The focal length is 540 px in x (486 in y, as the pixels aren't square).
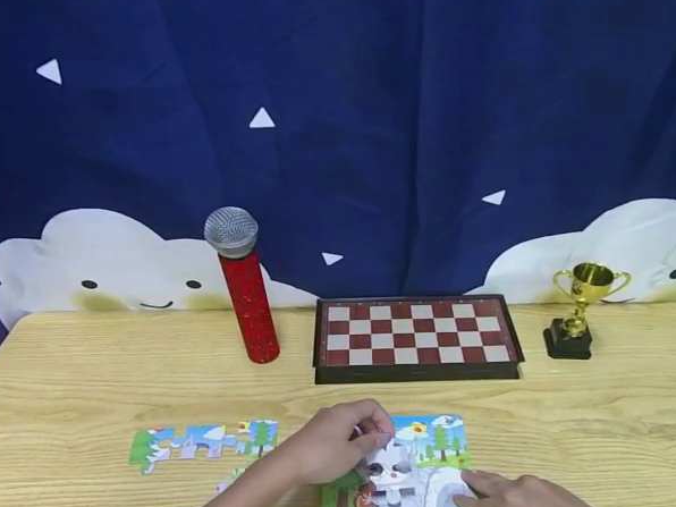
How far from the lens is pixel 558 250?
2.050ft

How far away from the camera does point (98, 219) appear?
610 mm

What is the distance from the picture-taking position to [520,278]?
0.653 metres

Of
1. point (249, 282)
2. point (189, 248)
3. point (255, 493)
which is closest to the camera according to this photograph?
point (255, 493)

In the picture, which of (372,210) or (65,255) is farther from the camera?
(65,255)

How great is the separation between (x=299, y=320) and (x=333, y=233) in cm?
15.5

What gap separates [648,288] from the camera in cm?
67.9

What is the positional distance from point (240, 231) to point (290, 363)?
0.216 meters

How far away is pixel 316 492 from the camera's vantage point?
508 millimetres

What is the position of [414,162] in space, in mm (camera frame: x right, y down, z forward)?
(75, -99, 536)

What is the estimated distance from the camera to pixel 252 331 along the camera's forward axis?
0.613 m

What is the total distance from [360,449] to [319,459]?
57mm

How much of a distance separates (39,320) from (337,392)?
41.5 cm

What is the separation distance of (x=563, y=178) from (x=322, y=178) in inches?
9.93

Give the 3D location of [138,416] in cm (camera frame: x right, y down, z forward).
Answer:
(-21.9, 19.9, 59.6)

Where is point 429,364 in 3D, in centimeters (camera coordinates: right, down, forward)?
(10.3, 13.9, 59.9)

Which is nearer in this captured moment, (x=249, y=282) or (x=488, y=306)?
(x=249, y=282)

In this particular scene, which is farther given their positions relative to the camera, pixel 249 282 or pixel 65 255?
pixel 65 255

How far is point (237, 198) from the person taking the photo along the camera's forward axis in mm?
583

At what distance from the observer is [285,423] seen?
1.912 ft

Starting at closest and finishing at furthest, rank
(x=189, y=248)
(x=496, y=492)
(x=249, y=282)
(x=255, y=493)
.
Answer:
(x=255, y=493) → (x=496, y=492) → (x=249, y=282) → (x=189, y=248)

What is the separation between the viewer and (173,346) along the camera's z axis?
686 millimetres

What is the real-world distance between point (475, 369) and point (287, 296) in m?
0.279
